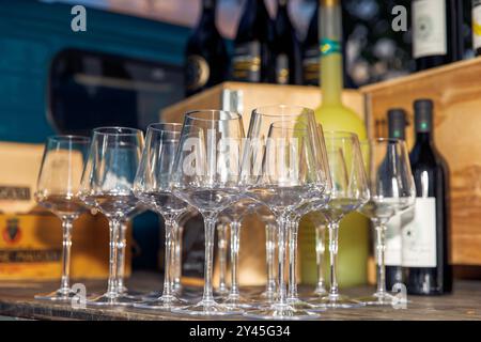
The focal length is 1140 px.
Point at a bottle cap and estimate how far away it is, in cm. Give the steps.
Pixel: (423, 114)
Opposite edges: (423, 98), (423, 131)
Apparent size = 131 - 98 = 33 px
True size ~ 4.8 cm
Distance from the camera = focal length * true size / apparent size = 1140 * 4.8 / 33 = 165.8 cm
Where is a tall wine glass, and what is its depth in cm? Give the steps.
Pixel: (208, 183)
Opposite edges: (206, 313), (211, 110)
Apparent size = sqrt((211 - 206)**2 + (313 - 110)**2) = 203 px
True size ~ 23.8 cm
Distance from the camera = focal length * true size / apparent size = 1140 * 23.8 / 203 = 133.7 cm
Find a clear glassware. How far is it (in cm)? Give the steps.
Pixel: (282, 181)
Opposite edges: (280, 317), (284, 106)
Apparent size = sqrt((284 - 280)**2 + (317 - 106)**2) = 211 px
True size ~ 24.2 cm
Distance from the camera = focal length * true size / apparent size = 1140 * 24.2 / 211 = 130.7 cm
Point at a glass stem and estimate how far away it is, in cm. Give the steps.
Pixel: (281, 259)
Opposite edges: (281, 216), (281, 304)
Apparent size = 304 - 216 = 88 px
True size ~ 10.1 cm
Distance from the camera = focal length * true size / apparent size = 1140 * 10.1 / 88 = 130.8 cm
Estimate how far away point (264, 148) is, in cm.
129.6
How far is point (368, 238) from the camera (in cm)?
183.3
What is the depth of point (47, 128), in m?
2.204
